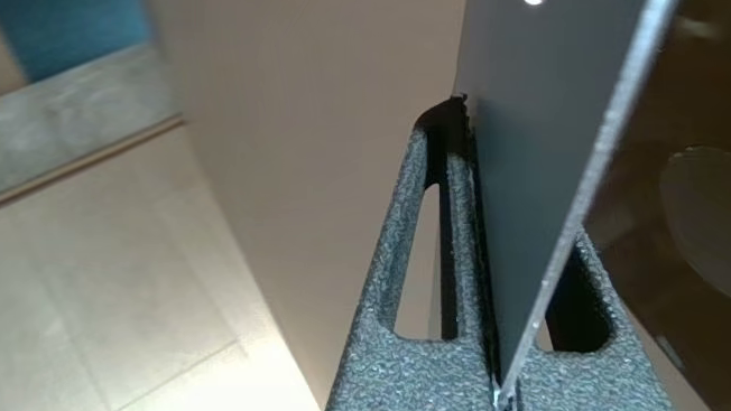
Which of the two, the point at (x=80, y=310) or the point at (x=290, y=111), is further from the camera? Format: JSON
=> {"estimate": "point at (x=80, y=310)"}
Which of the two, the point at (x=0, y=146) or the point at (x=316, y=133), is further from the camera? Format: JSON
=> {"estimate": "point at (x=0, y=146)"}
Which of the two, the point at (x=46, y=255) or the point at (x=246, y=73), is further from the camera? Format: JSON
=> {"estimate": "point at (x=46, y=255)"}
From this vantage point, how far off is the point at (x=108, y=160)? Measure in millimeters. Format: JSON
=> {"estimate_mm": 1314}
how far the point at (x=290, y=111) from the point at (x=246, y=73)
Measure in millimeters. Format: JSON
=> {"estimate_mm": 130}
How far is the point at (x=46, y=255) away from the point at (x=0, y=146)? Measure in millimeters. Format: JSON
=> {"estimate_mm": 259}
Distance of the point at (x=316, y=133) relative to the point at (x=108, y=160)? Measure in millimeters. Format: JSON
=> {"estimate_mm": 924}
